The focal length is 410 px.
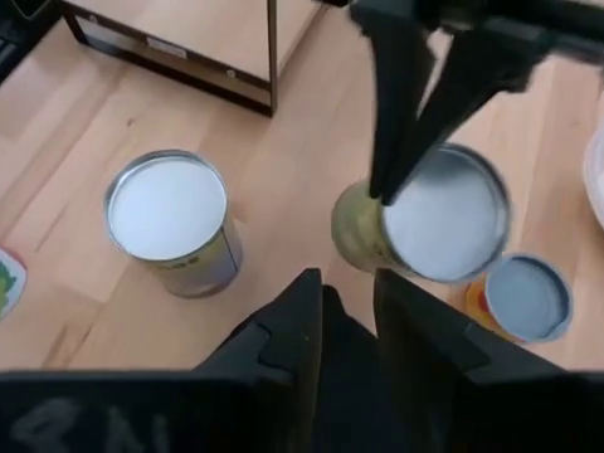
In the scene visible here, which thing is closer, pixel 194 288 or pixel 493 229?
pixel 493 229

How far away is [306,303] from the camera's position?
0.09 m

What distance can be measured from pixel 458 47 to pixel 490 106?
0.28m

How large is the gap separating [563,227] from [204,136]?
31.6 cm

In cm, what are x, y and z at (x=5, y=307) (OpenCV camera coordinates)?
(-20.5, 5.6, 28.6)

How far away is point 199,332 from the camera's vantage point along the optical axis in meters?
0.29

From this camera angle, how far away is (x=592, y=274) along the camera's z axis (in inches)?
12.95

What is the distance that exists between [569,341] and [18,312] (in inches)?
15.99

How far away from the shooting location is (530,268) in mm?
297

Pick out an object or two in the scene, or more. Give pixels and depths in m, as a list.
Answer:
- can (443, 214): 0.197 m

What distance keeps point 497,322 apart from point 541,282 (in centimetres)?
5.0

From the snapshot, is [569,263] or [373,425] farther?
[569,263]

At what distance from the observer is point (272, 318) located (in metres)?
0.08

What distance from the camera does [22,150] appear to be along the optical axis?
1.116 feet

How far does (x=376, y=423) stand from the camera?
0.26 meters

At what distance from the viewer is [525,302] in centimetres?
28.9

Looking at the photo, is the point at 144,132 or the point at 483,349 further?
the point at 144,132

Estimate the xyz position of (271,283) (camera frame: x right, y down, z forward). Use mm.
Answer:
(-23, 43, 311)
